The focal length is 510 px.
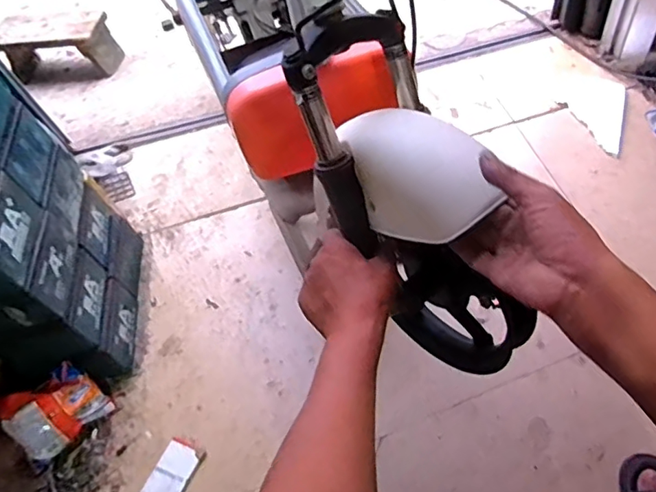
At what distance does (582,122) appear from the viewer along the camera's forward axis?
1194mm

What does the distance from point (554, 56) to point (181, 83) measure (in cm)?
107.8

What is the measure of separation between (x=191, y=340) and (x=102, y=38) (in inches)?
44.65

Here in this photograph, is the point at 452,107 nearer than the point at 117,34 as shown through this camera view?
Yes

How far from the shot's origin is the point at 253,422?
3.057 ft

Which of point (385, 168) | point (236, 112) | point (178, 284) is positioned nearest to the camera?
point (385, 168)

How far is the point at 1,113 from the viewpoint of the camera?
2.820 ft

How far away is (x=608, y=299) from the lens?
0.33 metres

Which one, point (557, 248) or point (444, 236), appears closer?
point (557, 248)

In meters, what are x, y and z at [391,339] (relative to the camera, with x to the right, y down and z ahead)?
(0.117, 0.167, 0.924)

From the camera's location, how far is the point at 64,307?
0.90 m

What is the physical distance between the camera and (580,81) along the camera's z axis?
127.7cm

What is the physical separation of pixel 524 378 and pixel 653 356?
59.9 centimetres

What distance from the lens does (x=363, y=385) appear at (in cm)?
43.7

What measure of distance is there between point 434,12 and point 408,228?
1.41 metres

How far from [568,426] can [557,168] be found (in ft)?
1.94

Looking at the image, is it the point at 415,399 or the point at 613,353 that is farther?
the point at 415,399

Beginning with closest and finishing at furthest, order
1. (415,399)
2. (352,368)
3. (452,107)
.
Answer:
(352,368)
(415,399)
(452,107)

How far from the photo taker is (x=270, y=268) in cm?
112.5

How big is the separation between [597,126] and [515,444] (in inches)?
31.47

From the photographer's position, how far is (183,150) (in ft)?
4.41

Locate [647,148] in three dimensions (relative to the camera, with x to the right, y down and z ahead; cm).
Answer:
(78.6, -24.0, 113.1)

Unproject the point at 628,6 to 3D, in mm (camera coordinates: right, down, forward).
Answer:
(780, -626, 1184)
